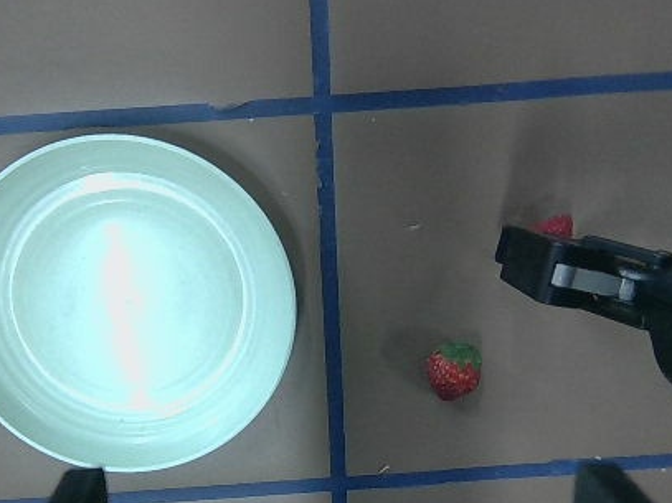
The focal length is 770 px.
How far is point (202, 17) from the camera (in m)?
0.419
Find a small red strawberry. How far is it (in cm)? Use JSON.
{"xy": [453, 366], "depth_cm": 44.9}
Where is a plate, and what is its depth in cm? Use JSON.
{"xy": [123, 297], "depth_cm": 45.3}
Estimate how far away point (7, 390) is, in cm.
45.4
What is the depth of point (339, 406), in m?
0.482
